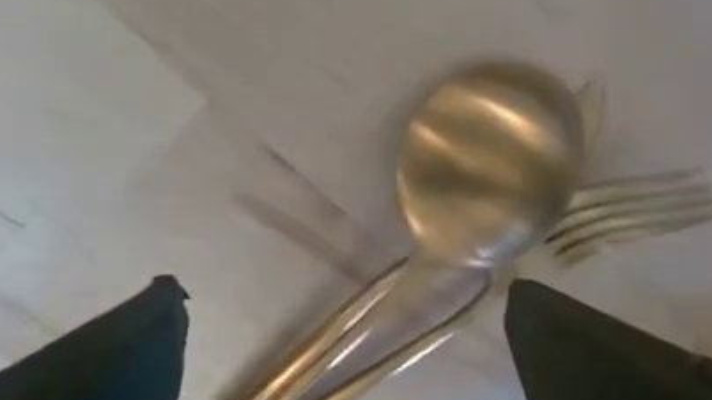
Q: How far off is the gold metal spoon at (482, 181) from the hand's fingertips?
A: ~2.3 in
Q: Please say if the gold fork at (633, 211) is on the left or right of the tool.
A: Right
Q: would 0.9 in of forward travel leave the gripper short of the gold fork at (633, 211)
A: Yes
